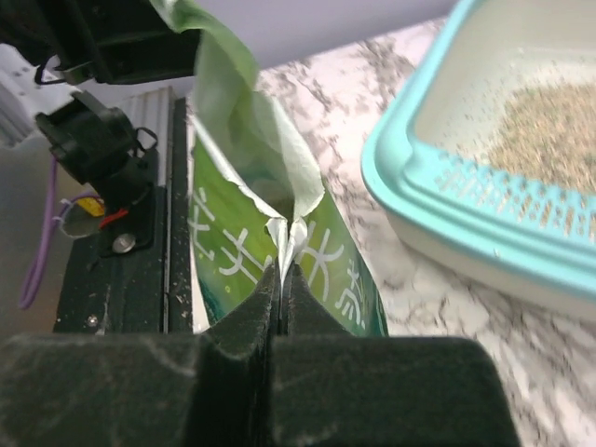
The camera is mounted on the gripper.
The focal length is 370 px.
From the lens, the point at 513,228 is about 25.7 centimeters away.
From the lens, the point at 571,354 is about 29.3 centimeters away.
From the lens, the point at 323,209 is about 16.9 centimeters away.
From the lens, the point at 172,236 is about 46.4 centimeters away.
